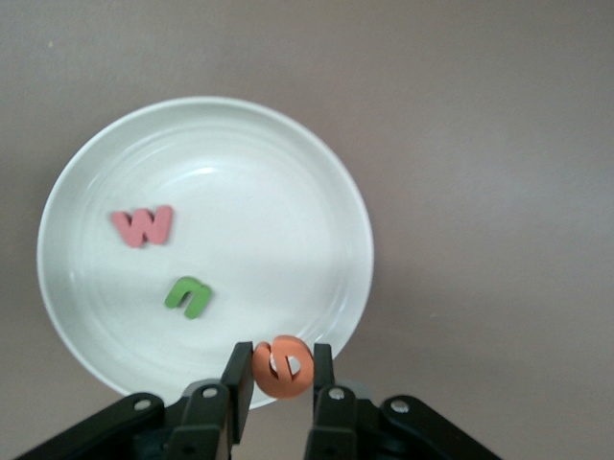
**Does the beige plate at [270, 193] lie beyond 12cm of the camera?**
yes

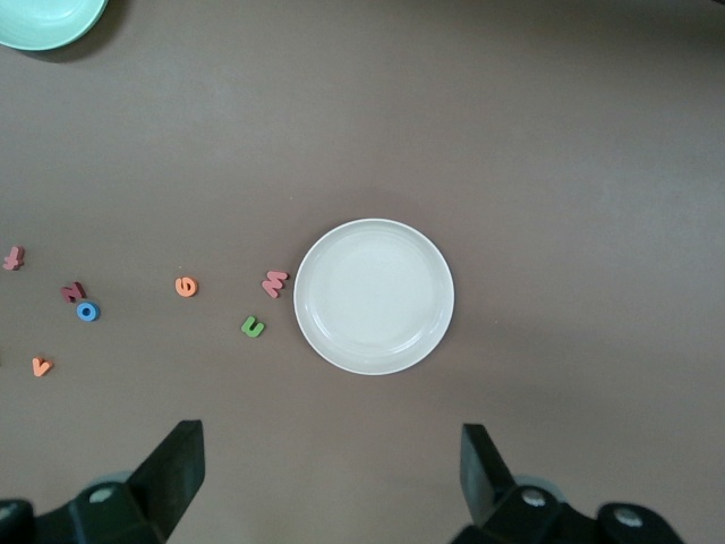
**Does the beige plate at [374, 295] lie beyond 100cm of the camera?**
no

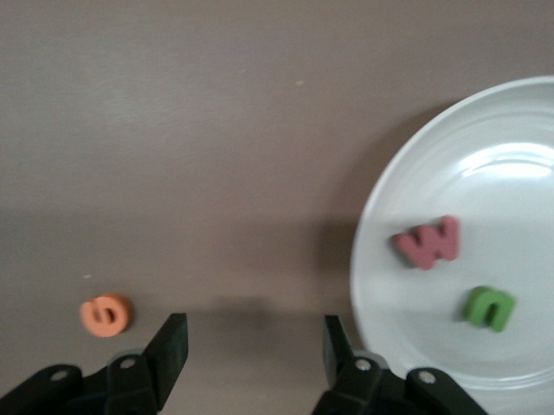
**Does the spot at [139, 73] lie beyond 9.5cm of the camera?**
yes

